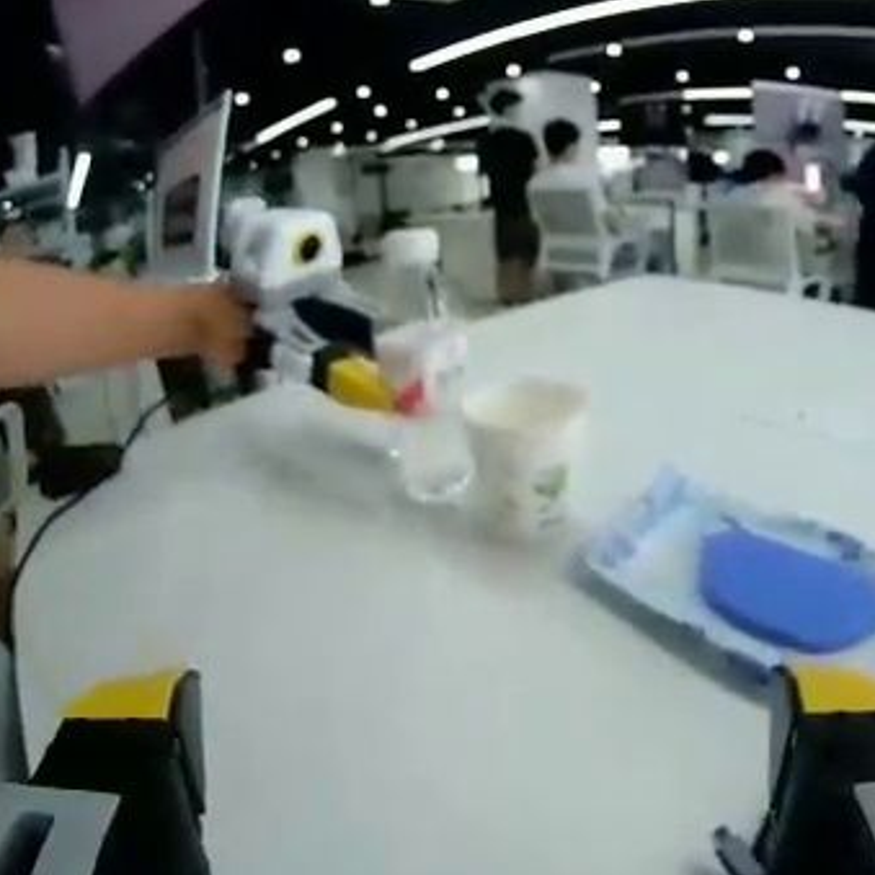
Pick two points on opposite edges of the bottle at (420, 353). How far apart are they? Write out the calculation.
Actual size ≈ 17.8 cm
Edge pixels: (413, 229), (430, 502)
Apparent size = √((430 - 413)² + (502 - 229)²) = 274 px
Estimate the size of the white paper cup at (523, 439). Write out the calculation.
Actual size ≈ 9.4 cm
Edge pixels: (523, 380), (523, 538)
Apparent size = 538 - 380 = 158 px
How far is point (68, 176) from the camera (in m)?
3.184
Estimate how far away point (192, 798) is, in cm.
7.1
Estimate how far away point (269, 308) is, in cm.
37.1
